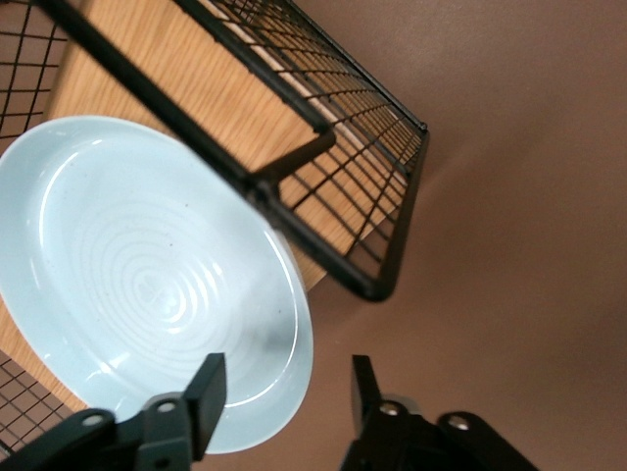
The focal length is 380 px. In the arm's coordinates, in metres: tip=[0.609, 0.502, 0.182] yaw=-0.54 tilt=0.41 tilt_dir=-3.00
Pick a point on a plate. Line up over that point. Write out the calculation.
Plate: at (140, 269)
Where the gripper would land: (298, 360)
Error right in the picture ≈ -0.087 m
Error up in the picture ≈ 0.031 m
Picture right, in the arm's axes = (cos(yaw), sin(yaw)) = (cos(-0.54), sin(-0.54)) = (0.858, -0.514)
Picture up, in the arm's axes = (-sin(yaw), cos(yaw)) = (0.514, 0.858)
Move = error right × picture right + error up × picture up = -0.087 × (0.858, -0.514) + 0.031 × (0.514, 0.858) = (-0.059, 0.071) m
New position = tip + move = (0.609, 0.502) + (-0.059, 0.071) = (0.550, 0.573) m
Distance to move = √((-0.059)² + 0.071²) = 0.092 m
Already lined up (within 0.02 m)? 0.092 ≥ 0.02, so no
